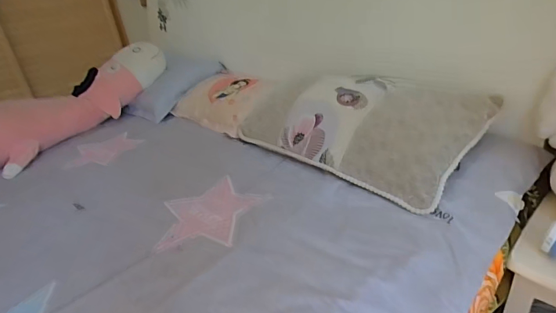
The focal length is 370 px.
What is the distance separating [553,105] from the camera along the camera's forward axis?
0.725 meters

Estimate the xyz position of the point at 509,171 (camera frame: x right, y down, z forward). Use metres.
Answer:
(0.471, 0.031, 0.748)

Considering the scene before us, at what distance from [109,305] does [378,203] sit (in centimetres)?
52.1

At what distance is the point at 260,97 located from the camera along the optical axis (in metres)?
1.103

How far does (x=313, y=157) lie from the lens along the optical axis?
0.870m

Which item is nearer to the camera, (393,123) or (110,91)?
(393,123)

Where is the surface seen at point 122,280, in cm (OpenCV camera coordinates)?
(-27.8, 22.2, 66.0)

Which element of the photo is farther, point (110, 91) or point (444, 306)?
point (110, 91)

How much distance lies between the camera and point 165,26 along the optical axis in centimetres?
162.5

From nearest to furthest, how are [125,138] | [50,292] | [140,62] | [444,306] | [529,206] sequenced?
[444,306] < [50,292] < [529,206] < [125,138] < [140,62]

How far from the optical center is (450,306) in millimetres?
587

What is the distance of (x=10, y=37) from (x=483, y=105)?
188.1cm

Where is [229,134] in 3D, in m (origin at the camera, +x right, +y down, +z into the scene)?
(-0.144, -0.065, 1.096)

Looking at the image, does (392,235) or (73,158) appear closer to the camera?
(392,235)

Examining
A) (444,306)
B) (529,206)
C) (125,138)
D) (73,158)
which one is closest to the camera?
(444,306)

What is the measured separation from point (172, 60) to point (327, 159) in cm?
82.3

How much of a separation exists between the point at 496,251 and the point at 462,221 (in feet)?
0.238

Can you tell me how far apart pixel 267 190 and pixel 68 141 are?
2.282ft

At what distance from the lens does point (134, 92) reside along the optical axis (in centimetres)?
137.0

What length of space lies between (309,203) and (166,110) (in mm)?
770

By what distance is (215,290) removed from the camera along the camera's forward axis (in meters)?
0.605

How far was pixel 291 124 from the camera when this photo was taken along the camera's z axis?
36.77 inches

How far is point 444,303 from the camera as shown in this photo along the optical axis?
23.16 inches
